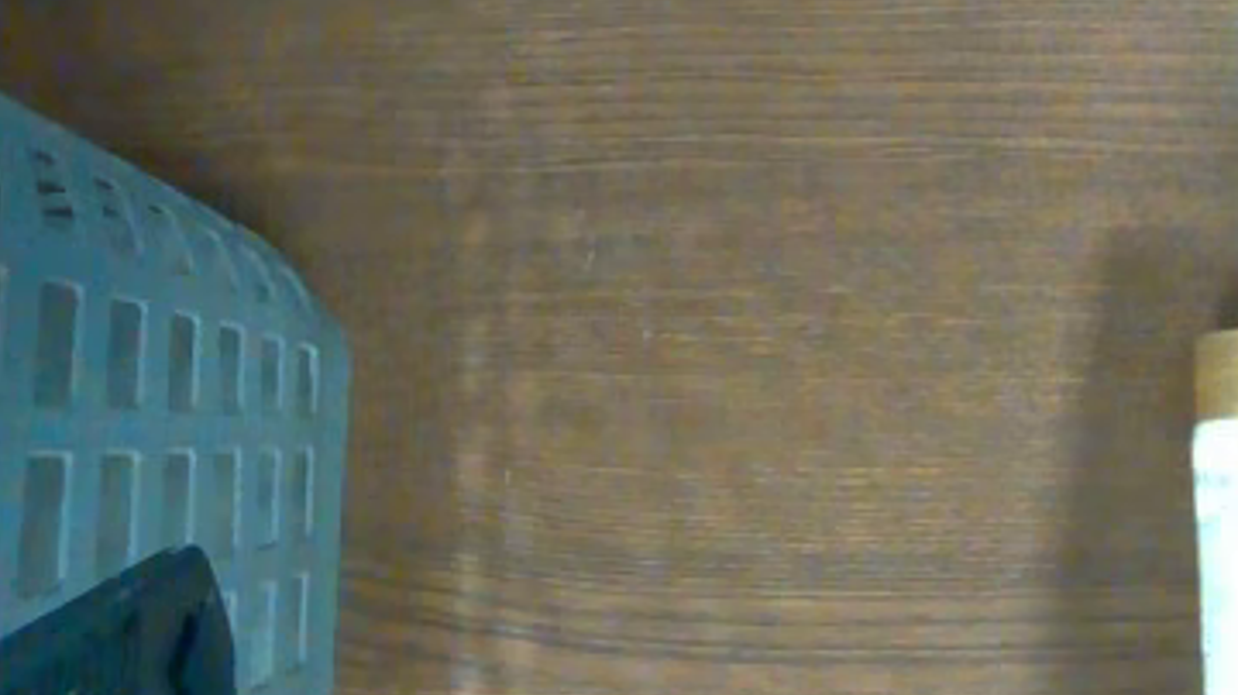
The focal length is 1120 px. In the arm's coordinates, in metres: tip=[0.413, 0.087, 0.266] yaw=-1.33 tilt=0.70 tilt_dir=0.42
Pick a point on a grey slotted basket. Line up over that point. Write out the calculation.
Grey slotted basket: at (18, 366)
Going straight down, the gripper lands at: (901, 508)
Gap right in the picture ≈ -0.167 m
Gap up in the picture ≈ 0.029 m
Picture right, in the arm's axes = (cos(yaw), sin(yaw)) = (cos(-1.33), sin(-1.33)) = (0.238, -0.971)
Picture up, in the arm's axes = (-sin(yaw), cos(yaw)) = (0.971, 0.238)
Move = gap right × picture right + gap up × picture up = -0.167 × (0.238, -0.971) + 0.029 × (0.971, 0.238) = (-0.012, 0.169) m
Target = tip + move = (0.413, 0.087) + (-0.012, 0.169) = (0.401, 0.256) m
Distance to move = √((-0.012)² + 0.169²) = 0.169 m
Lined up before the move (within 0.02 m)? 0.169 ≥ 0.02, so no
